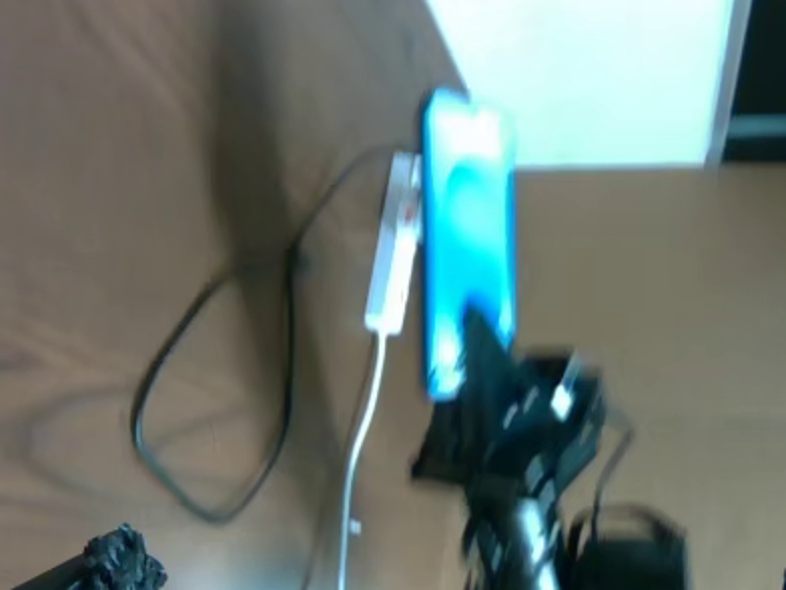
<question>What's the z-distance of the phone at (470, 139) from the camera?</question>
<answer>36.3 centimetres</answer>
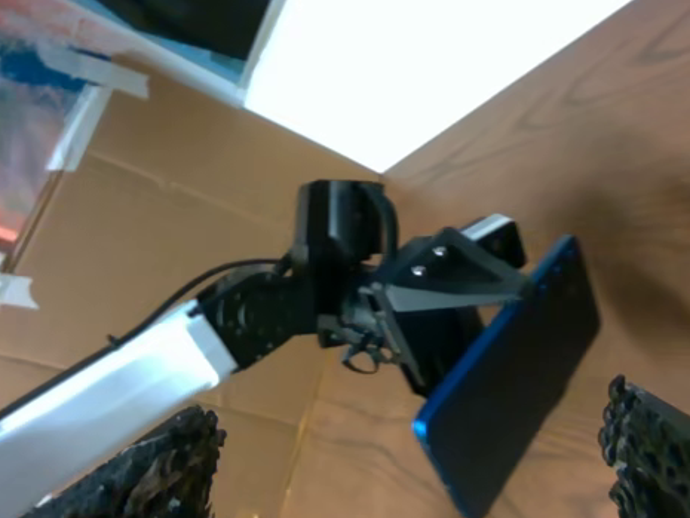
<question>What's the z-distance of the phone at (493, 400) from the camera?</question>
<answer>24.1 centimetres</answer>
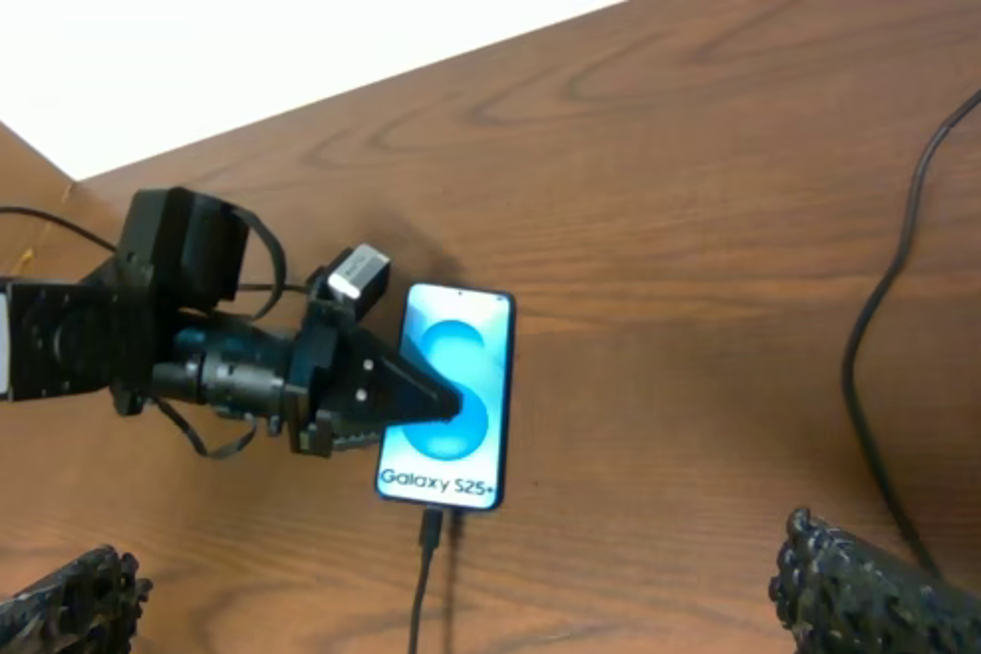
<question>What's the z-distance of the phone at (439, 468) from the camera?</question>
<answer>39.6 centimetres</answer>
